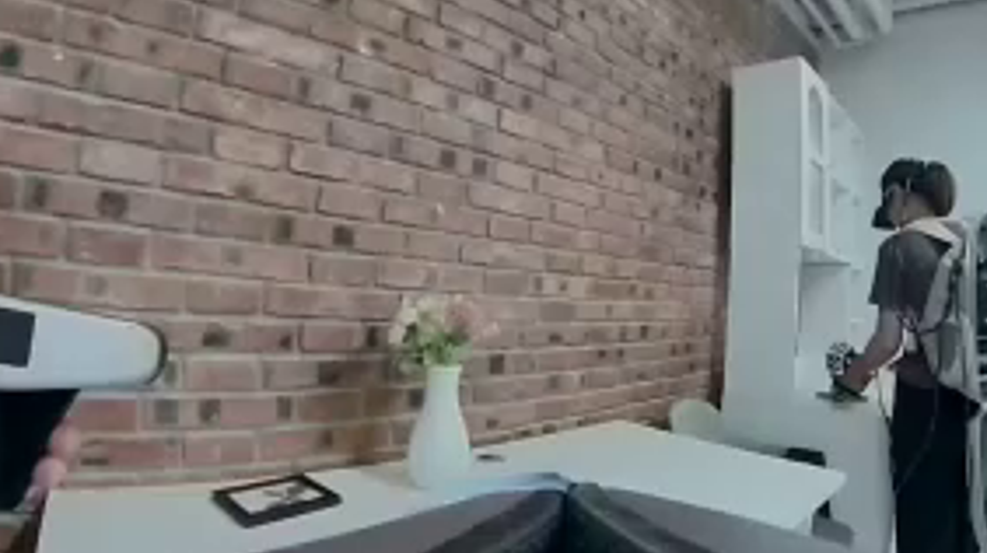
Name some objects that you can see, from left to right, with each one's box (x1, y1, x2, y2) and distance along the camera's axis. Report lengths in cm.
black picture frame: [214, 472, 343, 528], 67.9 cm
white vase: [406, 364, 472, 490], 81.5 cm

